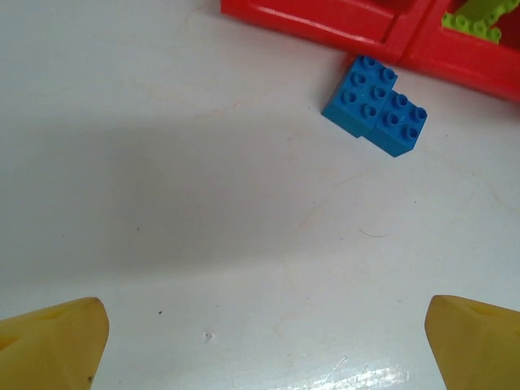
The gripper is lined up with the blue brick seen at x=354, y=107 once it moves 5.8 cm to the right and 3.3 cm up.
The lateral move that lines the hand up with the lime-green lego seen at x=459, y=23 is 13.7 cm to the right.
To point right at the lime-green lego seen at x=459, y=23, the image-frame shift for the gripper is up.
The lime-green lego seen at x=459, y=23 lies ahead of the gripper tips, along the gripper axis, by 18.4 cm.
